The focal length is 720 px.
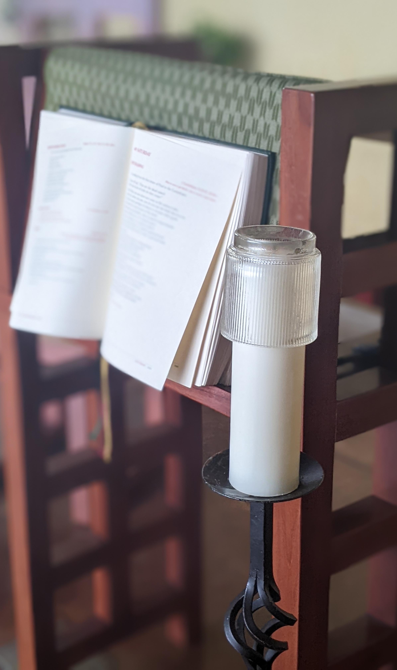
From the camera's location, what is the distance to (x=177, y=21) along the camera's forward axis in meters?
2.09

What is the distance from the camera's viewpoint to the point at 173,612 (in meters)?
1.58

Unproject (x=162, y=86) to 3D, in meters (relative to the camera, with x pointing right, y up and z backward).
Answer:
(-0.04, 0.29, -0.85)

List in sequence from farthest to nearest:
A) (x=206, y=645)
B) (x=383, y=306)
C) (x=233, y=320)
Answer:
(x=206, y=645)
(x=383, y=306)
(x=233, y=320)

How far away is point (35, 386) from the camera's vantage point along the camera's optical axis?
121 cm

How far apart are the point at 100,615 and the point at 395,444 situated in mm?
921

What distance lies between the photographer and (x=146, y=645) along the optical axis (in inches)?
61.1

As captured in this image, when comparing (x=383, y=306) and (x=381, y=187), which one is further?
(x=381, y=187)

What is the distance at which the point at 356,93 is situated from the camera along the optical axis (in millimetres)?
615

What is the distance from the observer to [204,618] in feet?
5.27

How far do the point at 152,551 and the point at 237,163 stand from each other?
53.6 inches

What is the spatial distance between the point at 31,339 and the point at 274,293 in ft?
2.30

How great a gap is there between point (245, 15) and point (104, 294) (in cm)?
109

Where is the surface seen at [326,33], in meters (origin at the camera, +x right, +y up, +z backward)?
(0.26, 0.61, -1.47)

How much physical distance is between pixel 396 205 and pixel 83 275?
41 centimetres

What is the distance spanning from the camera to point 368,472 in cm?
86

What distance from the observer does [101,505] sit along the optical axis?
56.8 inches

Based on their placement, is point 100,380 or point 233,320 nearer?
point 233,320

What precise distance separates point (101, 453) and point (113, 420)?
82mm

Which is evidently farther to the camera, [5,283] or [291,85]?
[5,283]

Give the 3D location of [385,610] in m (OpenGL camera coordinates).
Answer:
(0.26, -0.38, -0.99)

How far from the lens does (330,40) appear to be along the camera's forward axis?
4.81 ft

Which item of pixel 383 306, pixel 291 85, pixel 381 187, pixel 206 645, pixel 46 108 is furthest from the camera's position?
pixel 206 645
